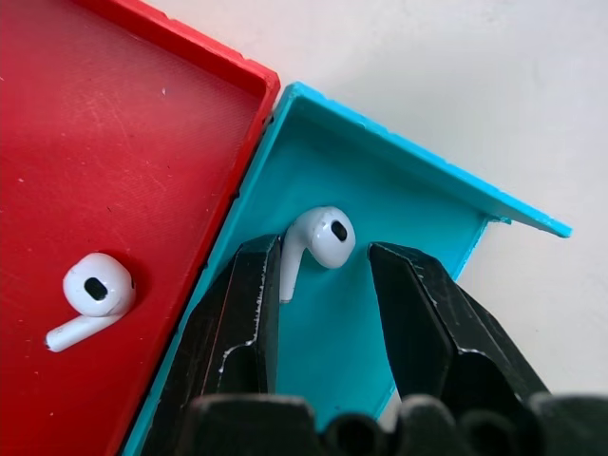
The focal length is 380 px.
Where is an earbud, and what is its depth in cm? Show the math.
Pixel: (98, 284)
Opposite edges: (62, 280), (104, 327)
Size in the image = sqrt((104 - 62)^2 + (327 - 280)^2) = 63 px
Real size: about 1.6 cm
Distance = focal length * real size / size in the image = 380 * 1.6 / 63 = 9.7 cm
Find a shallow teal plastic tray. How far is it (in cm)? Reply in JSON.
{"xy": [321, 154], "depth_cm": 9.8}
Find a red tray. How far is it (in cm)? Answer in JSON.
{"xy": [131, 116], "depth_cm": 9.3}
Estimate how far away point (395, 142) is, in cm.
7.0
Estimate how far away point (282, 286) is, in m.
0.092
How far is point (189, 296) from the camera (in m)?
0.098
